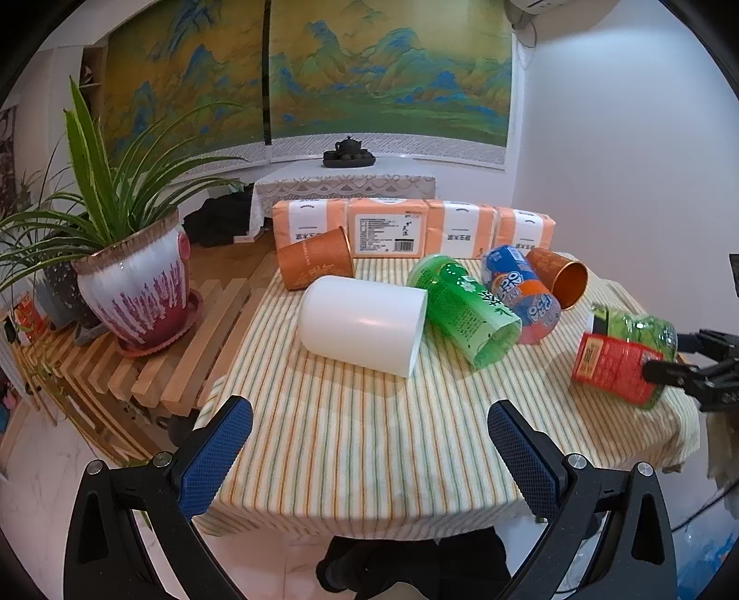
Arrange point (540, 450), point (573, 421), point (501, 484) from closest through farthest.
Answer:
point (540, 450), point (501, 484), point (573, 421)

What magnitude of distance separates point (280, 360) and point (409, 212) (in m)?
0.267

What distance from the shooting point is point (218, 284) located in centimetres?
41.8

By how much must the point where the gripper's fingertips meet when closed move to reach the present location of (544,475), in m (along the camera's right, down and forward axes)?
(0.051, 0.012, -0.069)

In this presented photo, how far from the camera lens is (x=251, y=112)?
50.70 inches

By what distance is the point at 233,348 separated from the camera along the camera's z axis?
0.291m

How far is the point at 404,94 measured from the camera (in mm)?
1285

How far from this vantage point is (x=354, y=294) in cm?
21.8

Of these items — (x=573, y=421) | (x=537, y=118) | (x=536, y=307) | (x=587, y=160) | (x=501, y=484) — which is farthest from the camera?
(x=537, y=118)

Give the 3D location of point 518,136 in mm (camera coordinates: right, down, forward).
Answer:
(951, -1150, 1388)

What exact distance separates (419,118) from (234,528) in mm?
1848

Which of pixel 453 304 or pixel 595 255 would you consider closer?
pixel 453 304

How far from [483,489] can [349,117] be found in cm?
177.5

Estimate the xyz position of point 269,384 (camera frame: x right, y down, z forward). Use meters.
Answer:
(-0.089, 0.061, 0.231)

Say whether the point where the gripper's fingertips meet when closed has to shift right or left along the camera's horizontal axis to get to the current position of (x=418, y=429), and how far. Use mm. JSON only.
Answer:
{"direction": "right", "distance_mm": 36}

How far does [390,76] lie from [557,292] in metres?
1.602

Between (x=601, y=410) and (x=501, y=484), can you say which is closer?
(x=501, y=484)

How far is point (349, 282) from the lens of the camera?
9.03 inches

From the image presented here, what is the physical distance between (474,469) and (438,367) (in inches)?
4.02

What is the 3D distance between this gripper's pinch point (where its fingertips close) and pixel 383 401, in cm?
9.9

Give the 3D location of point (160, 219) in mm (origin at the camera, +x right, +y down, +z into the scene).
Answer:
(-222, -100, 226)

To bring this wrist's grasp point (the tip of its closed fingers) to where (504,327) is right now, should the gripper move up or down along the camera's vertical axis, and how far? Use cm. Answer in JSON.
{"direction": "up", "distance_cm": 2.4}

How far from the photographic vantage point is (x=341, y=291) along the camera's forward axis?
22.1 cm

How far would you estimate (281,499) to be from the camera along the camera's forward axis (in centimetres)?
15.2

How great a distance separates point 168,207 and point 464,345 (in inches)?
14.09

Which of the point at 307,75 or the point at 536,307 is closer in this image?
the point at 536,307

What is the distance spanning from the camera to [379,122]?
1.395 metres
